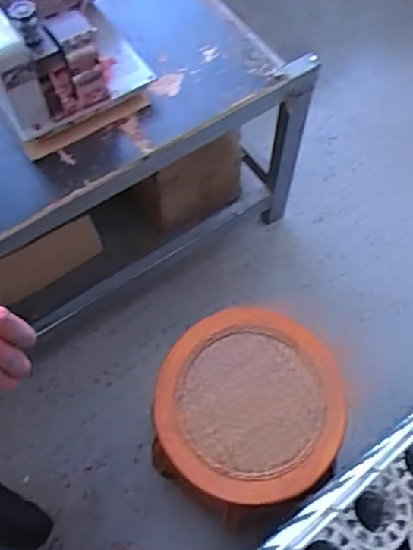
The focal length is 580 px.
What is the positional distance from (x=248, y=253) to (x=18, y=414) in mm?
666

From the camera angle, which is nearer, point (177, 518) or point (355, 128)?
point (177, 518)

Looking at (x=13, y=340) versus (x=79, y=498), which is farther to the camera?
(x=79, y=498)

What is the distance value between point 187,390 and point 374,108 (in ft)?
3.701

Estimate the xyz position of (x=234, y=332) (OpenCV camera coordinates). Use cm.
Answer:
(5.1, 10.0, 102.3)

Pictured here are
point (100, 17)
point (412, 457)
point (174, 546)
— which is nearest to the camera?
point (412, 457)

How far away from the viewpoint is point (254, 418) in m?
0.959

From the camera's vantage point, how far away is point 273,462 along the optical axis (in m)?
0.926

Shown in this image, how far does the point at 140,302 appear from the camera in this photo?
139.6 centimetres

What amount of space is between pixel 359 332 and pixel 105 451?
655 millimetres

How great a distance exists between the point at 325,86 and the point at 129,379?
1.018 meters

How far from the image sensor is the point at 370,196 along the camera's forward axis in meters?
1.599

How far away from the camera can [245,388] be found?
98.3 centimetres

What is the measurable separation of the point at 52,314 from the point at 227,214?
0.478 m

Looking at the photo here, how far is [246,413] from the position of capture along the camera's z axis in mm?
964

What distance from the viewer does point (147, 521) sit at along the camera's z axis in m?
1.225

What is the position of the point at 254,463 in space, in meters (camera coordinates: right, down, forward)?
(0.076, 0.293, 0.928)

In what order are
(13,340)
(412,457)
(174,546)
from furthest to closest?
(174,546) > (412,457) > (13,340)

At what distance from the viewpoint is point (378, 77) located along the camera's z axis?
1.723 meters

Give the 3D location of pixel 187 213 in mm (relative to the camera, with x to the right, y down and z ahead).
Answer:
(-51, -163, 1507)

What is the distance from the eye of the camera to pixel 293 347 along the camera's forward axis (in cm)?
100.7

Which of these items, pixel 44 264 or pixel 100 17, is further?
pixel 44 264

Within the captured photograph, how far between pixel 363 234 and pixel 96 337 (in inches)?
29.50
